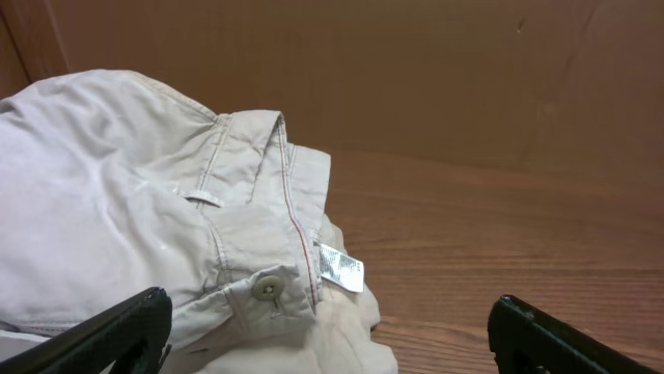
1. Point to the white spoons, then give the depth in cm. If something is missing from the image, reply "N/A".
N/A
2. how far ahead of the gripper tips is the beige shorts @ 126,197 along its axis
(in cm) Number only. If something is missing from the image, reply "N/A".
10.8
